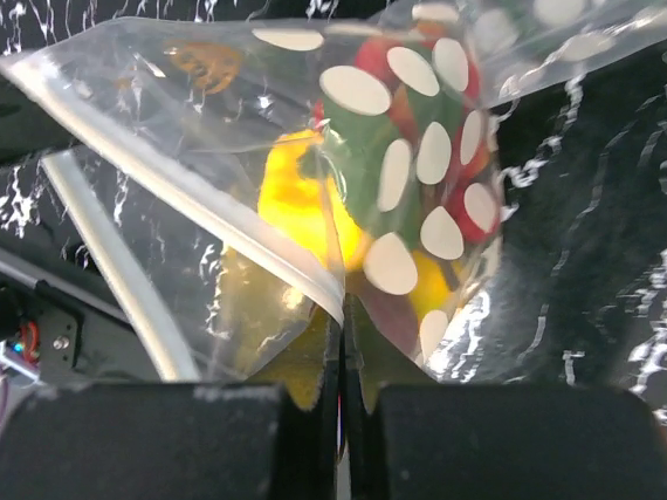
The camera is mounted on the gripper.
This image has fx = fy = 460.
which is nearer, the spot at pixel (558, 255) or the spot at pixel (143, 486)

The spot at pixel (143, 486)

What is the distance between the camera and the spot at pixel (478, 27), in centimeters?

30.1 cm

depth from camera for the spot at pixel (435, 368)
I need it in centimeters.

37.3 cm

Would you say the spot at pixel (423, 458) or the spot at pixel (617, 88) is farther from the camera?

The spot at pixel (617, 88)

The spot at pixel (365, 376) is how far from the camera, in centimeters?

8.2 cm

